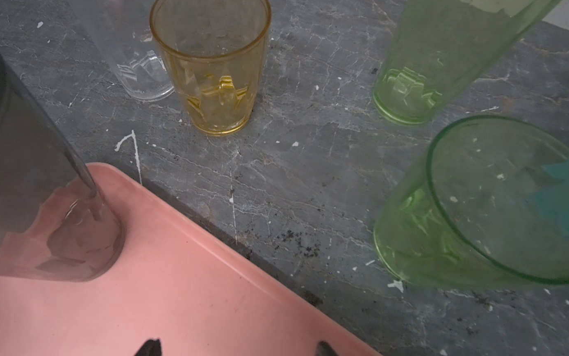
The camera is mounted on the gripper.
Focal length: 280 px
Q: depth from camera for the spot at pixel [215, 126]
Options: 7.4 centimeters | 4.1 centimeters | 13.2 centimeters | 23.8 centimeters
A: 23.8 centimeters
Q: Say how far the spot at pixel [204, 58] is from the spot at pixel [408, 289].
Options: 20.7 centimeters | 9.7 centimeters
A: 20.7 centimeters
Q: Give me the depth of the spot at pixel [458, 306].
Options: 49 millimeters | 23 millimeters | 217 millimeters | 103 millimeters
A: 217 millimeters
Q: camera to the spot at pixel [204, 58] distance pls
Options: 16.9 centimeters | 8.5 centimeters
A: 16.9 centimeters
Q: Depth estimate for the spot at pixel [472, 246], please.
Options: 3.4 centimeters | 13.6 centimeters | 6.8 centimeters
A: 13.6 centimeters
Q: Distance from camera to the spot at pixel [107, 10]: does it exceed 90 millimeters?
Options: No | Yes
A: Yes
